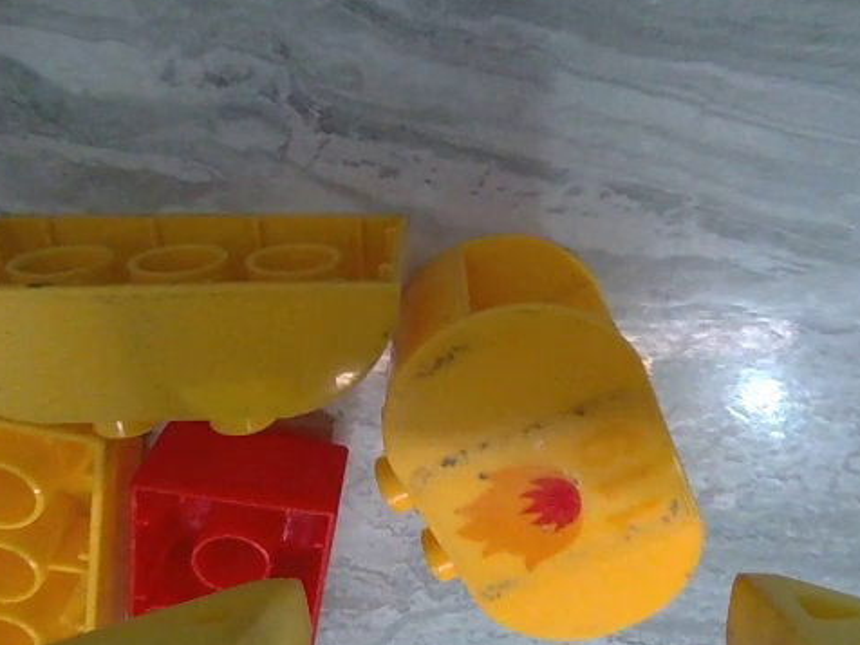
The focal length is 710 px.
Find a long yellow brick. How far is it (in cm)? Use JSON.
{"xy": [156, 302], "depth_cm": 8.5}
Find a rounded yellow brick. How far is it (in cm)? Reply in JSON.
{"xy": [533, 459], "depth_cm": 10.1}
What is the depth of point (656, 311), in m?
0.128
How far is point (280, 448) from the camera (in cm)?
12.5
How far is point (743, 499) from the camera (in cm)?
14.9
